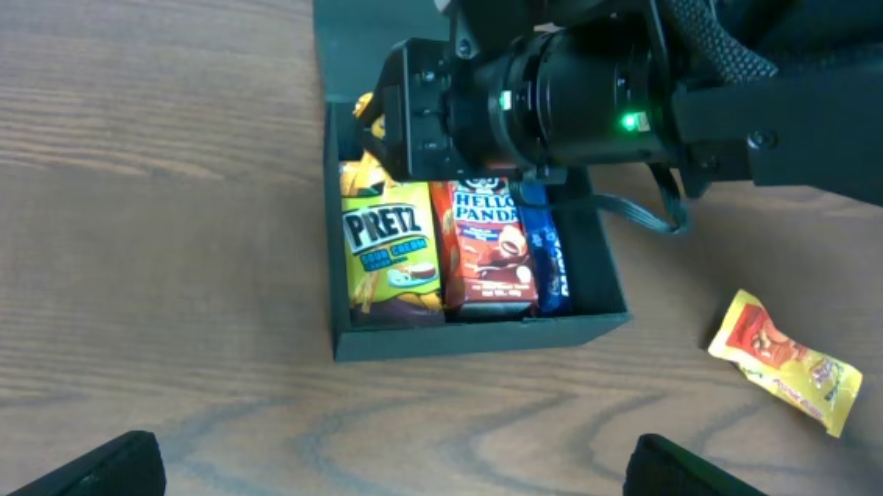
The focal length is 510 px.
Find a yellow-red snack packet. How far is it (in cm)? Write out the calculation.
Location: (804, 376)
Edges: (724, 319), (851, 405)
Size in the image = sqrt((851 - 724)^2 + (405 - 319)^2) = 153 px
Real size ≈ 12.1 cm
Depth = focal length * real size / size in the image = 510 * 12.1 / 153 = 40.3 cm
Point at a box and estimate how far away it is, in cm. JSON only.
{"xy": [361, 25], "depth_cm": 51.5}
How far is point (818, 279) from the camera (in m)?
0.480
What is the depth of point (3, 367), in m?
0.347
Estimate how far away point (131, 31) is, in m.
0.471
